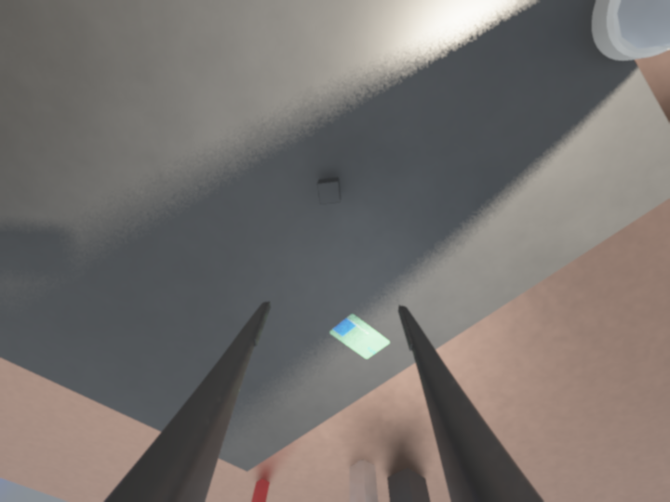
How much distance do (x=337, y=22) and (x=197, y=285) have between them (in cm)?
37.2

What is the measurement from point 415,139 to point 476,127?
6.6 centimetres

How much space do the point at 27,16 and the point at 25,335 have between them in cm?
48.3

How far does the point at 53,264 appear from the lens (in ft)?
1.342

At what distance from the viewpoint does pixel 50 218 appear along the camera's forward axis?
0.375m

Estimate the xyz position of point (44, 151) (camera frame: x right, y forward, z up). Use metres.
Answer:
(-0.348, 0.335, 0.119)

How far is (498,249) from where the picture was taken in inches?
14.62

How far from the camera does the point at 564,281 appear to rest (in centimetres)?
146.5

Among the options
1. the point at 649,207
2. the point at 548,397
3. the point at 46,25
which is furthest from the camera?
the point at 548,397

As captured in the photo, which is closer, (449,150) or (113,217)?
(449,150)

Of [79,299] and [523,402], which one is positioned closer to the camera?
[79,299]

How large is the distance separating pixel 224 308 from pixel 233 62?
32.5 cm

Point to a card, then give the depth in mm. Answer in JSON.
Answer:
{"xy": [359, 336], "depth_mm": 451}

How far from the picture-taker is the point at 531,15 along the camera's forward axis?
0.854ft

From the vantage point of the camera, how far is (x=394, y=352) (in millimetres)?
465

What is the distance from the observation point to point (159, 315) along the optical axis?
0.447 metres

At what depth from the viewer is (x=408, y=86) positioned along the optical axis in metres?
0.290

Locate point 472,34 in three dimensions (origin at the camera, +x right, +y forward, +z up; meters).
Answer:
(0.132, 0.268, 0.208)
